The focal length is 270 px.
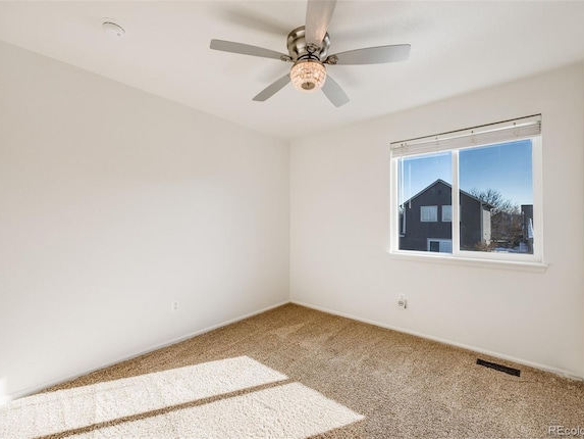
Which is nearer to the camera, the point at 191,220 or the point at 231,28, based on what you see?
the point at 231,28

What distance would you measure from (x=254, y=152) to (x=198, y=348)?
2347 mm

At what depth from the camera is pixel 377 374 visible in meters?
2.18

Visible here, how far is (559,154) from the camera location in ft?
7.09

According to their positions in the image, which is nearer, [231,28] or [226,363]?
[231,28]

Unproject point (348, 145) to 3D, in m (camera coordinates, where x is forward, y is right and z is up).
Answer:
(3.39, 0.70, 0.92)

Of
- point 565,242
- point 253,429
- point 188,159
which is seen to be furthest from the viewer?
point 188,159

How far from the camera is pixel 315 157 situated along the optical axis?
3.73 m

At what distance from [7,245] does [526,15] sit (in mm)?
3556

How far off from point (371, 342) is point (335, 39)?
8.65 ft

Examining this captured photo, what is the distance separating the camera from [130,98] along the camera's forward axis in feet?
7.88

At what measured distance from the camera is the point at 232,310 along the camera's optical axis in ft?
10.7

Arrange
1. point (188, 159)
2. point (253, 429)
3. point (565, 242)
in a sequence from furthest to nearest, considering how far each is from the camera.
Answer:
1. point (188, 159)
2. point (565, 242)
3. point (253, 429)

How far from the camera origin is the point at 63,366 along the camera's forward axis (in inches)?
79.8

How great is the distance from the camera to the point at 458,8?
5.07 ft

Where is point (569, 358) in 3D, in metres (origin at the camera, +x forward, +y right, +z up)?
(2.13, 2.15, -1.08)

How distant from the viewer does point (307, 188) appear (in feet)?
12.6

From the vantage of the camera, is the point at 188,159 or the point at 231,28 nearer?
the point at 231,28

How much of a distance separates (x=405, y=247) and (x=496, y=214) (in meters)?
0.90

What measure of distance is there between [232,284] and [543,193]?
10.2 ft

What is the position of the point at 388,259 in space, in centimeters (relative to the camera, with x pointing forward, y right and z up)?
(308, 109, -46)

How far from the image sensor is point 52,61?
1991mm

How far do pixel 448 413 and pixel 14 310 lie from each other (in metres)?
2.96
